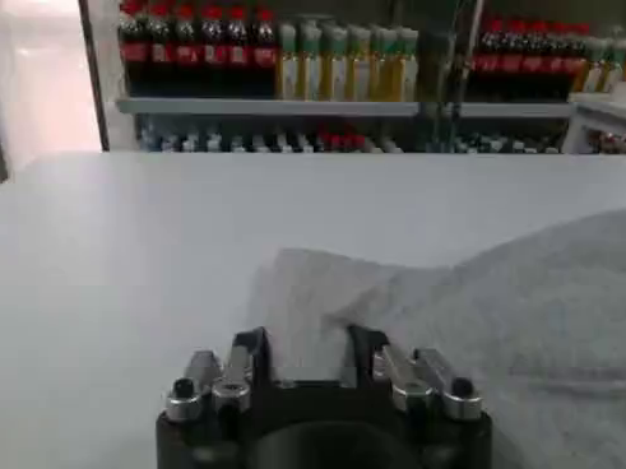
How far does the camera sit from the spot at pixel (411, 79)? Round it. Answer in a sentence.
Along the camera's viewing axis, the spot at pixel (411, 79) is 1.3 metres out.

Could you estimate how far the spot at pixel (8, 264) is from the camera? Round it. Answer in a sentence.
The spot at pixel (8, 264) is at a depth of 0.3 metres.

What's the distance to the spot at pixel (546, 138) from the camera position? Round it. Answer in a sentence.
From the lens, the spot at pixel (546, 138) is about 1.6 metres away.

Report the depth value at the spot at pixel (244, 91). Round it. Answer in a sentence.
From where the picture was taken, the spot at pixel (244, 91) is about 1.2 metres away.

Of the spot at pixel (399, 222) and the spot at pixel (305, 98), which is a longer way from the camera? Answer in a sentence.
Of the pair the spot at pixel (399, 222) and the spot at pixel (305, 98), the one farther out is the spot at pixel (305, 98).

